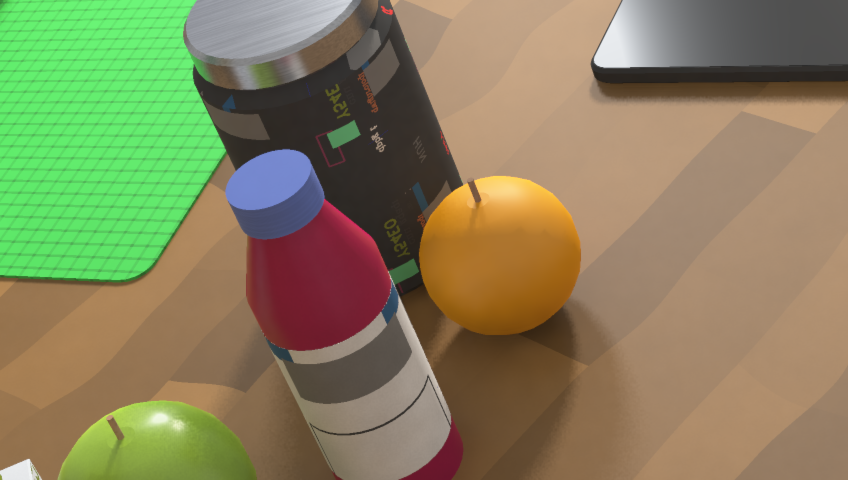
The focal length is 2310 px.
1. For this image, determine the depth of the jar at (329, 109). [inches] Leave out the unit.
33.5
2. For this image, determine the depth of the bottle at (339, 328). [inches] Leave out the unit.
30.3
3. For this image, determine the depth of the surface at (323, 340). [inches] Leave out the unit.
30.4
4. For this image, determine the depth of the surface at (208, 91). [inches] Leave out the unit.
34.0
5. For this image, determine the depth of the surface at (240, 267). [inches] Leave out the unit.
37.9
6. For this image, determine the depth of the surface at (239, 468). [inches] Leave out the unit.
31.6
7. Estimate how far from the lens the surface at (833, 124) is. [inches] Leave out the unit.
35.8
